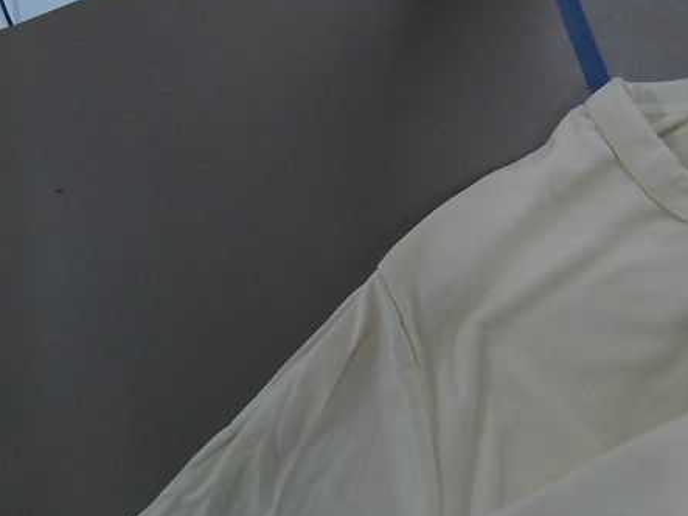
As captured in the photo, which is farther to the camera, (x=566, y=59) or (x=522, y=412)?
(x=566, y=59)

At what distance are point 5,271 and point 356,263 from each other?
0.627 feet

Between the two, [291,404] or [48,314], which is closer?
[291,404]

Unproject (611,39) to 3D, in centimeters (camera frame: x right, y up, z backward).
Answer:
(12.4, 10.1, -33.7)

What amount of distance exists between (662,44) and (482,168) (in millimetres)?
98

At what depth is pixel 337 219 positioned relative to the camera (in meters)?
0.34

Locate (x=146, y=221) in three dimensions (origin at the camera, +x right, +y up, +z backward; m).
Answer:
(-0.102, 0.019, -0.367)

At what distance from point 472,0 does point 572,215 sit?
121mm

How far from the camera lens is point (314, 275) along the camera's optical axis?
1.114ft

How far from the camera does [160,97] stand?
38.5cm

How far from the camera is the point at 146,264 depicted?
36.0 cm

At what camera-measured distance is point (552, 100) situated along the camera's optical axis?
33.6 cm

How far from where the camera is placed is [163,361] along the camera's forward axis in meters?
0.34

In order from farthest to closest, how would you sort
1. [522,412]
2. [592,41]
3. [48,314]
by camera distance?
[48,314] > [592,41] > [522,412]

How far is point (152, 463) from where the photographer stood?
13.11 inches

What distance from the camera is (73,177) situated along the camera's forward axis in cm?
38.4

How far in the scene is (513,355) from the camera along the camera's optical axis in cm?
30.8

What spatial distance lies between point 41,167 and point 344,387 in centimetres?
21.1

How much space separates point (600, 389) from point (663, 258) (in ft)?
0.20

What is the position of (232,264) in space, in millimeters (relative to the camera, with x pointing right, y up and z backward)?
(-55, -3, -350)

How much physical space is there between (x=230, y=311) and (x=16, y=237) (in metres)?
0.13

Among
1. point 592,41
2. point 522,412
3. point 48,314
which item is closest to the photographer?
point 522,412

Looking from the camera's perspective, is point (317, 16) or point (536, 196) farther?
point (317, 16)
